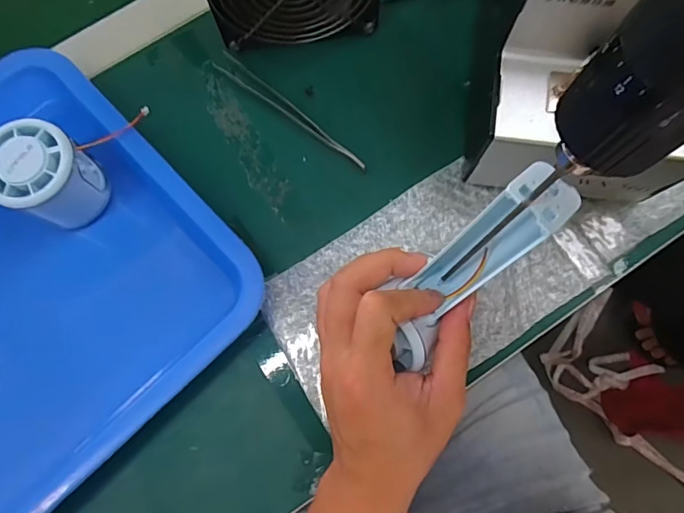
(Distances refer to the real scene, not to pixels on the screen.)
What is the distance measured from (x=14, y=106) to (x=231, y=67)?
160mm

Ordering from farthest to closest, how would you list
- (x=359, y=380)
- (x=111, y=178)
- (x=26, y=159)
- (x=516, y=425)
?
(x=516, y=425), (x=111, y=178), (x=26, y=159), (x=359, y=380)

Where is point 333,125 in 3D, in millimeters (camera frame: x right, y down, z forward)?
(-6, -99, 364)

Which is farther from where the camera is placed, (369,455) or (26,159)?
(26,159)

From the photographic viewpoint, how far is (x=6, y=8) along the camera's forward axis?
1.031 m

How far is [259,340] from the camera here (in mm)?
328

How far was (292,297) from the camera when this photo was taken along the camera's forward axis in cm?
33.2

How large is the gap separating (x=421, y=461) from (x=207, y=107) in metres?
0.287

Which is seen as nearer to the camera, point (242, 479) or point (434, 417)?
point (434, 417)

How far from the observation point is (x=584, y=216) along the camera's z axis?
0.337 meters

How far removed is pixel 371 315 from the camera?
0.758ft

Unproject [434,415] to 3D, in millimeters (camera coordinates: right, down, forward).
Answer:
(49, 83, 251)

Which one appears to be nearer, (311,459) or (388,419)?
(388,419)

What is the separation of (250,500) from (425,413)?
0.147 meters

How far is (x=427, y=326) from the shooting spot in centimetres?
26.2

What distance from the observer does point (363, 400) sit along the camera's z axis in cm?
23.5

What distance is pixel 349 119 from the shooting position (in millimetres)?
365

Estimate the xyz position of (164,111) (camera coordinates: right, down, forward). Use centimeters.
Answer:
(-13.3, -10.9, 36.0)

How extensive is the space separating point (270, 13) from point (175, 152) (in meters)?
0.120

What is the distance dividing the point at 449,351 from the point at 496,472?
249mm

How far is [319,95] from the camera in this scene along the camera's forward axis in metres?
0.367

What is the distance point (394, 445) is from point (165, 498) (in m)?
0.165

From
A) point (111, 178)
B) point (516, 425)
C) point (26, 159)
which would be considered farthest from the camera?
point (516, 425)
